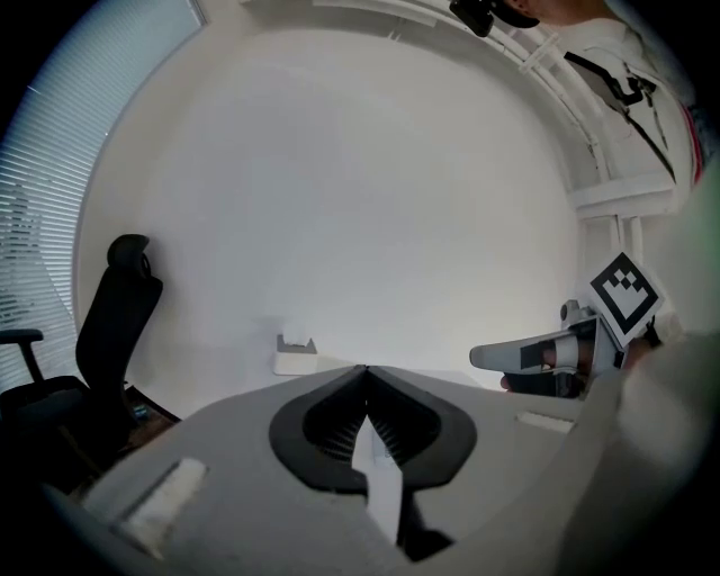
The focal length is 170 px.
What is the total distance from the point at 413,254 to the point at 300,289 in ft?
1.283

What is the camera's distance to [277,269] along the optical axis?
0.507 meters

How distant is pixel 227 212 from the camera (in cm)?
46.3

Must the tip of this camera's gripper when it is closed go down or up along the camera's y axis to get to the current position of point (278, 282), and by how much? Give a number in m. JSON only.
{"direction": "up", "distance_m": 0.063}

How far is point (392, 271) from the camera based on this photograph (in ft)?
1.827

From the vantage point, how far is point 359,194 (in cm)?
52.0

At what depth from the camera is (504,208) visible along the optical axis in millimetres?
596

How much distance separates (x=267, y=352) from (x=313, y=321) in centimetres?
20.7

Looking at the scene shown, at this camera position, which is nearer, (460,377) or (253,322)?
(253,322)

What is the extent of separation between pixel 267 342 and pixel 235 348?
131mm

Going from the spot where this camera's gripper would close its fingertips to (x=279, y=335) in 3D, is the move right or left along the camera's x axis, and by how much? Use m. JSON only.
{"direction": "left", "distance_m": 0.256}

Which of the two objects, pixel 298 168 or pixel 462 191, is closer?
pixel 298 168

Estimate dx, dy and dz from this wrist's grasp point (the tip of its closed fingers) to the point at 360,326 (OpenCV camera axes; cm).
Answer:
(-1.2, 8.5, 45.1)

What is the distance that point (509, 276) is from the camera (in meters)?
0.623

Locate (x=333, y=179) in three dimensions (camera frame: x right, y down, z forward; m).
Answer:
(-0.094, -0.353, 0.504)

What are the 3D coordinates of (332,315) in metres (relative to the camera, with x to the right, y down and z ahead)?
(-0.096, 0.098, 0.545)

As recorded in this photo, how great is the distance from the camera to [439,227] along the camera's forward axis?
1.850 ft

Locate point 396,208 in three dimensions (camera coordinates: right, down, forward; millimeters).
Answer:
(118, -262, 539)

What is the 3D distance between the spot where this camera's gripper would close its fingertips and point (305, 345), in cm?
41.8

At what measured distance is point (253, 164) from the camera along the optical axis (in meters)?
0.459

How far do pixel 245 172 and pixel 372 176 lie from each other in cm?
44.7

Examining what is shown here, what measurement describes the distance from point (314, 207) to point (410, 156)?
0.402 m

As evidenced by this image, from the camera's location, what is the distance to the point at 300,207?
500mm

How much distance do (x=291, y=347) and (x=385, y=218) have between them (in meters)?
0.491
